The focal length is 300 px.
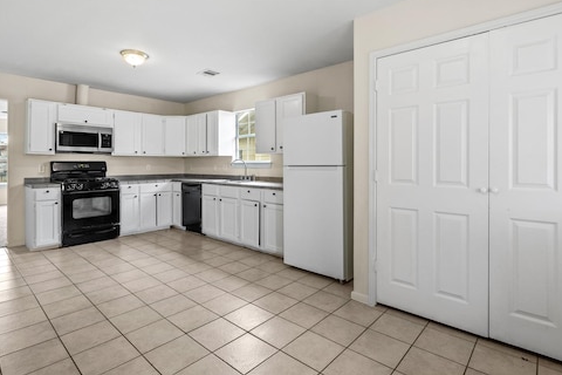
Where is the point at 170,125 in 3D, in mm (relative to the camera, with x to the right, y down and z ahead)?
(-2219, -1247, 5911)

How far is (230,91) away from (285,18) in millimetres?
3048

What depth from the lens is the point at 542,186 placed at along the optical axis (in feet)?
6.45

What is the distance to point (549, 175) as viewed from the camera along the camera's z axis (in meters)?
1.94

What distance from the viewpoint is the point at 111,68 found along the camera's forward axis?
418cm

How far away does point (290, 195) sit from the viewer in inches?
142

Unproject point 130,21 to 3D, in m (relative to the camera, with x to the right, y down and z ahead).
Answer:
(-1.46, -1.61, 2.79)

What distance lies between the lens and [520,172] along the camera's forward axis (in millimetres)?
2037

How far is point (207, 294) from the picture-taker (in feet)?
9.75

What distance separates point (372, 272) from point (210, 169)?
13.8ft

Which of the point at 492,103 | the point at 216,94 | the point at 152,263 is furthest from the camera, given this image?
the point at 216,94

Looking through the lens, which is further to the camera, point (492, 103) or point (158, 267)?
point (158, 267)

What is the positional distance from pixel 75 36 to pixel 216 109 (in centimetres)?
295

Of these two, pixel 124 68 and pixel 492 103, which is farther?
pixel 124 68

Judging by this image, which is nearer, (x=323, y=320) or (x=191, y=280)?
(x=323, y=320)

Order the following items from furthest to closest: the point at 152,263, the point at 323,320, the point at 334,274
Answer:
1. the point at 152,263
2. the point at 334,274
3. the point at 323,320

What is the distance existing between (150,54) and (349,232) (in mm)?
3221

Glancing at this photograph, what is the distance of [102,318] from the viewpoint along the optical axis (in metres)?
2.52

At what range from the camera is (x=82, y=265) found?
378 cm

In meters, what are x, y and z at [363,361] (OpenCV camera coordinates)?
(0.53, 1.10, 2.01)

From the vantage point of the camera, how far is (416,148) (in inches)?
96.1

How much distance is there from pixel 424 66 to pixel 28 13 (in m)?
3.52

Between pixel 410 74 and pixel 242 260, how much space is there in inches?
115
